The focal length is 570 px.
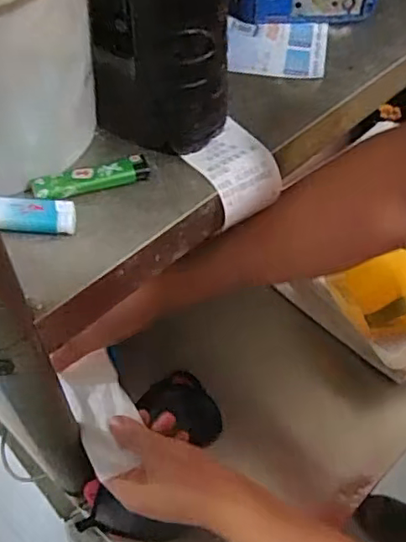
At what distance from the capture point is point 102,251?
0.365 metres

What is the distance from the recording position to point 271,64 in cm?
49.4

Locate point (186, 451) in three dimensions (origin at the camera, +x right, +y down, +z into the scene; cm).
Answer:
(-1.3, 14.5, 44.3)

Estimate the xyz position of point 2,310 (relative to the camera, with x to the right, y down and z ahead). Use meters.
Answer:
(-0.107, 0.022, 0.303)

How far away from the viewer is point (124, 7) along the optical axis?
1.516ft

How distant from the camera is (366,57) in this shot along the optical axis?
19.96 inches

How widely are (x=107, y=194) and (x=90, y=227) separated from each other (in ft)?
0.103

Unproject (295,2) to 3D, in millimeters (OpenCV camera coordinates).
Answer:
(79, -226, 519)

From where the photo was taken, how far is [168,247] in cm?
39.2

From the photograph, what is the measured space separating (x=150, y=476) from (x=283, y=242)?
21.1 cm

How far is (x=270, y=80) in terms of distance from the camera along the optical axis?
481mm

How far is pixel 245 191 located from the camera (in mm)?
414

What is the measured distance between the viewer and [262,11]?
519 mm

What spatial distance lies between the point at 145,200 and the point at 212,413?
271mm

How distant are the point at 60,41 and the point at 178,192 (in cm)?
11.6

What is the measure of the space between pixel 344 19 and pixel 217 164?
0.702 feet

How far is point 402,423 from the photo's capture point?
634 mm

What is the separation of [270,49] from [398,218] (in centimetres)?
19.9
